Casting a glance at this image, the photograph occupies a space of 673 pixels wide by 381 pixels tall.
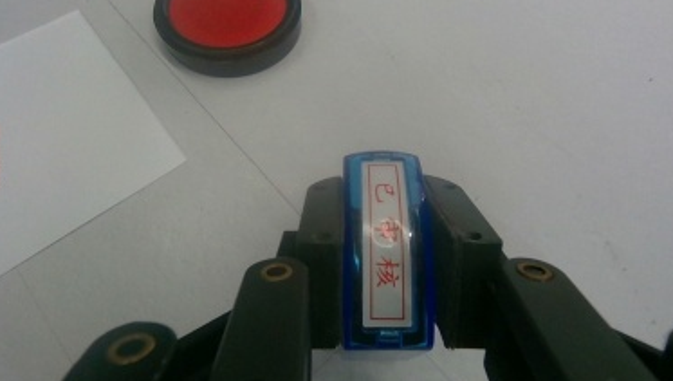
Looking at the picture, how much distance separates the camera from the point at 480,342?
0.078 m

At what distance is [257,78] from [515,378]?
0.531 feet

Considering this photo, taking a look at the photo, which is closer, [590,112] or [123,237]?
[123,237]

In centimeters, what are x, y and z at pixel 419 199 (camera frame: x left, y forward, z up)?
(-1.9, 8.8, -0.2)

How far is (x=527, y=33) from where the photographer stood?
0.666ft

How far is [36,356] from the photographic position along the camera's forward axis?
0.445ft

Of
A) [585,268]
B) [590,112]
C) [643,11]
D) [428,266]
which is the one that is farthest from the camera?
[643,11]

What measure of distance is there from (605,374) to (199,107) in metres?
0.172

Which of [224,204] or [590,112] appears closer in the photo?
[224,204]

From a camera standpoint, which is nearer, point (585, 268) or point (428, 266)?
point (428, 266)

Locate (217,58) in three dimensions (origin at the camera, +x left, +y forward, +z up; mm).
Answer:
(53, 174, 58)

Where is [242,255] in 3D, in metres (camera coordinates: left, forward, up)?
(0.036, 0.151, -0.025)

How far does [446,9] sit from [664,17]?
0.406 ft

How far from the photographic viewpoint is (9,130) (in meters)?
0.170

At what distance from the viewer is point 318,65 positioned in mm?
190

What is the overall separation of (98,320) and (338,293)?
0.359 ft

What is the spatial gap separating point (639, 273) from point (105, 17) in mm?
269

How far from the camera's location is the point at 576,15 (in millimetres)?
210

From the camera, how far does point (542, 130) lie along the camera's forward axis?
0.586ft

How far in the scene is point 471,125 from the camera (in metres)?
0.178

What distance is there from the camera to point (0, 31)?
19.2 centimetres

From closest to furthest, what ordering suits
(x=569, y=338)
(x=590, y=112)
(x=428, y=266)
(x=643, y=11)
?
(x=569, y=338) → (x=428, y=266) → (x=590, y=112) → (x=643, y=11)

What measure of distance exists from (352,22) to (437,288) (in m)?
0.161
